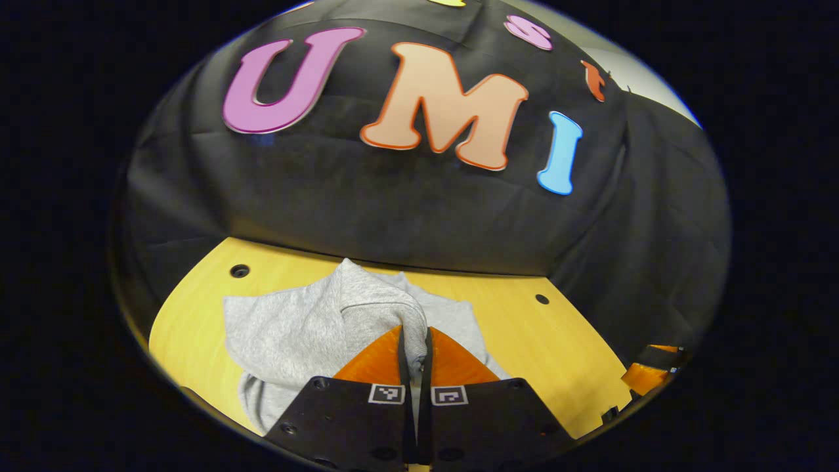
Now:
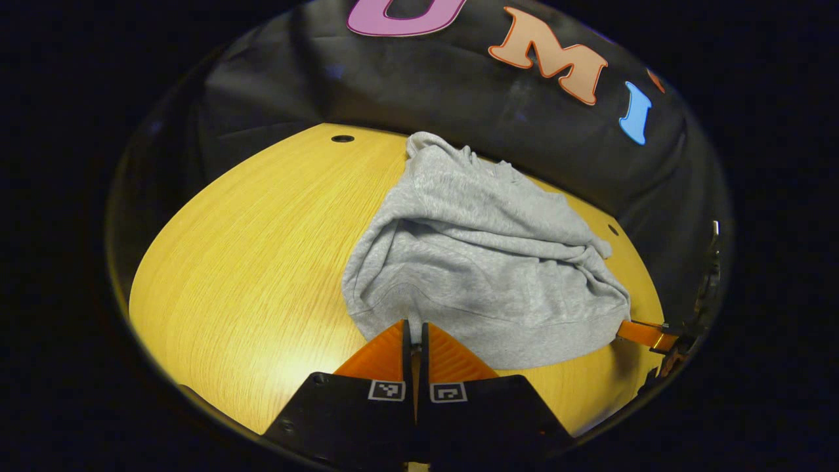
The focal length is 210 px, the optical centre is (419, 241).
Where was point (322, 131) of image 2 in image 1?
[227, 253]
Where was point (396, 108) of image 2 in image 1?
[284, 225]
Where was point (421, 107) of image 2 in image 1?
[309, 222]
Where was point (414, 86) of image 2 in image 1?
[294, 200]
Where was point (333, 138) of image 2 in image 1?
[231, 270]
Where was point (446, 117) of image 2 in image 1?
[332, 231]
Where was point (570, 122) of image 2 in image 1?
[476, 205]
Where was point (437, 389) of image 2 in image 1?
on the gripper
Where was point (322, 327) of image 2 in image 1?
out of view
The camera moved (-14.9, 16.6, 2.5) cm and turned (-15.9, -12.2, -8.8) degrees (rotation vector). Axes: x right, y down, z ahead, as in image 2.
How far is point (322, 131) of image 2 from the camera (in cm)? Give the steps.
Match in image 1: (227, 253)
Lens distortion: too large to triangulate
Estimated depth: about 43.2 cm
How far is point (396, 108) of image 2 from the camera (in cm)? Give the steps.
Match in image 1: (284, 225)
Lens distortion: too large to triangulate
Estimated depth: about 41.8 cm
